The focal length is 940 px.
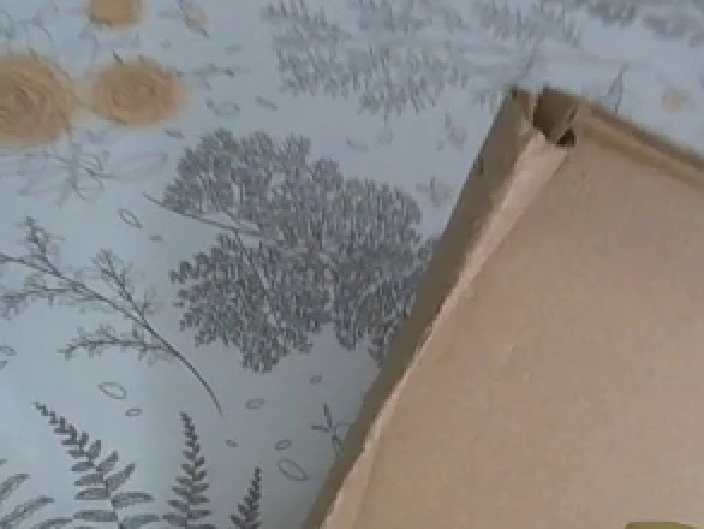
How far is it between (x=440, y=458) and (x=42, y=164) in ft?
0.551

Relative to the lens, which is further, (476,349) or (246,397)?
(246,397)

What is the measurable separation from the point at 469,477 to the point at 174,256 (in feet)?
0.415

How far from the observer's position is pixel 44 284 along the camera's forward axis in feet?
0.976

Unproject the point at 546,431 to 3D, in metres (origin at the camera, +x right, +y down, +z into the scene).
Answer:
(0.049, 0.042, 0.238)

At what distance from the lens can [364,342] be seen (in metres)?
0.316

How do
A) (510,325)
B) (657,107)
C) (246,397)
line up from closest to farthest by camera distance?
(510,325) → (246,397) → (657,107)

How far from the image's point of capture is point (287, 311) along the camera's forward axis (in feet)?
1.030

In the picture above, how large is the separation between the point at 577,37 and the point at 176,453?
0.248 meters

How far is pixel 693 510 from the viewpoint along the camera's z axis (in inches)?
9.46

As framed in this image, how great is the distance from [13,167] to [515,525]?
19.7cm

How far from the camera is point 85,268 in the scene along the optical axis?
303 mm

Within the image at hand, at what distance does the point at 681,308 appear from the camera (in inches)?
8.90

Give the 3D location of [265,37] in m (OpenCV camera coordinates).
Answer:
(-0.034, -0.088, 0.361)

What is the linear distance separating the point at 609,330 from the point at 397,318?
10.6 cm

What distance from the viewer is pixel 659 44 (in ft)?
1.363

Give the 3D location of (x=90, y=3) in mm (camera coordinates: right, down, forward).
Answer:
(-98, -98, 347)

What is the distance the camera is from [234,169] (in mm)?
333

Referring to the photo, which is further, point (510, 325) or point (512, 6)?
point (512, 6)

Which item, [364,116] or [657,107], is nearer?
[364,116]

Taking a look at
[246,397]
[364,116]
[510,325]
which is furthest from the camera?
[364,116]

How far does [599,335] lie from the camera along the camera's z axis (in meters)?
0.229

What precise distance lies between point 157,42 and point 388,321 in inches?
5.33
